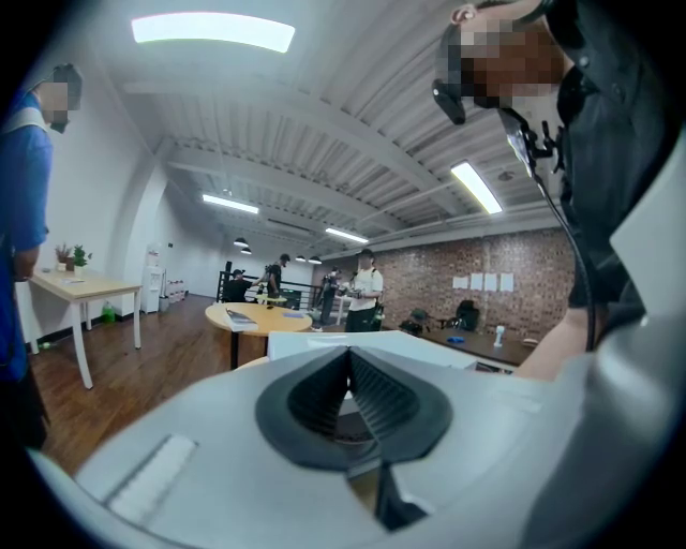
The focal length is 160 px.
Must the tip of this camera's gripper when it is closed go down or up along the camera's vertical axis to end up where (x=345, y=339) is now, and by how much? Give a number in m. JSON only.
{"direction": "down", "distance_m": 0.135}

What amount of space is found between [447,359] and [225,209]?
555.6 centimetres

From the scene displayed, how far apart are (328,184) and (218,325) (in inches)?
109.87

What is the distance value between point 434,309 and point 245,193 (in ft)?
16.174

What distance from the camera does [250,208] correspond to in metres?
2.850

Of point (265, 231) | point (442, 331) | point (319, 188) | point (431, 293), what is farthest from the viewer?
point (265, 231)

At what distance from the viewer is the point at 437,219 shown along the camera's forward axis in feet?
11.101

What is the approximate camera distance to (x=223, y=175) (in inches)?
81.75

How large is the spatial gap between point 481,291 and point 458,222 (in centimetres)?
130.0

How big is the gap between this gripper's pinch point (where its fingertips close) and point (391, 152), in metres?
2.169

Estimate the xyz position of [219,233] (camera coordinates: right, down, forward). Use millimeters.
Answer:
(-3736, -1073, 4115)

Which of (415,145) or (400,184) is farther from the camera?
(400,184)

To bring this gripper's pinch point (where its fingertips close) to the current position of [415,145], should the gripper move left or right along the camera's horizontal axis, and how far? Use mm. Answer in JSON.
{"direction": "right", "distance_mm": 880}

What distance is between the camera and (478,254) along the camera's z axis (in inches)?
96.70

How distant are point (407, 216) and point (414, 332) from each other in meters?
2.630

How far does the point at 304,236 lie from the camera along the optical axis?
16.543ft

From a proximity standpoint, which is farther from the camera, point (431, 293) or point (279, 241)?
point (279, 241)

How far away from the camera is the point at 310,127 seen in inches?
62.05

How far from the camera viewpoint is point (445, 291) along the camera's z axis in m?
2.921

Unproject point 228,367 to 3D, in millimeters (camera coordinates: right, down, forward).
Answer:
(-1354, 1165, 1502)

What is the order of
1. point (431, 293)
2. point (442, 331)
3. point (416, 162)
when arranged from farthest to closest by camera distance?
point (431, 293) > point (416, 162) > point (442, 331)

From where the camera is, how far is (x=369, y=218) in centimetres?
310.2

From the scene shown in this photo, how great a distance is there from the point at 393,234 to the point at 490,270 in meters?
2.219

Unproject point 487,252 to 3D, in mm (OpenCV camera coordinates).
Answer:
(2559, -292, 2324)

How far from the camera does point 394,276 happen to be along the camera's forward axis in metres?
4.199

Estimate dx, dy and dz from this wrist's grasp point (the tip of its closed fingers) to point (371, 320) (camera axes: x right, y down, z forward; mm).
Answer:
(317, 545, 1713)
